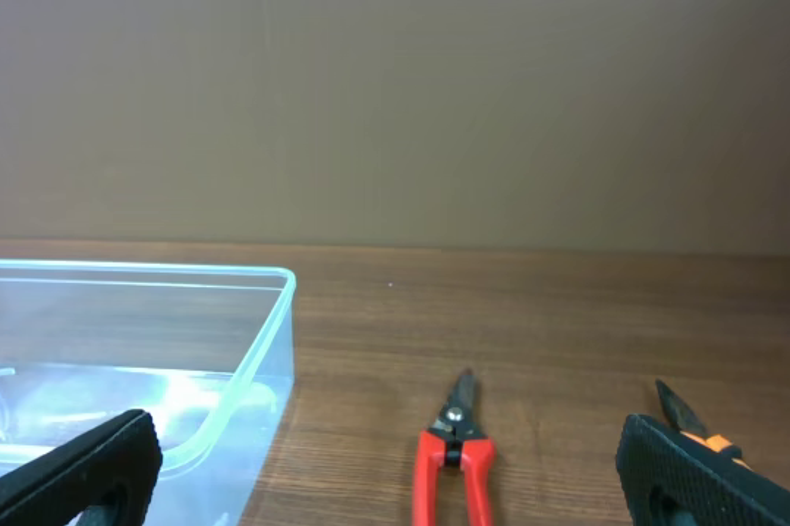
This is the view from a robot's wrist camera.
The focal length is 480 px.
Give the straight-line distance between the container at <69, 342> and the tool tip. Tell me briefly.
Something like 401 mm.

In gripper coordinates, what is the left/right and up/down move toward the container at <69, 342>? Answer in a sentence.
Go 269 mm left and 153 mm down.

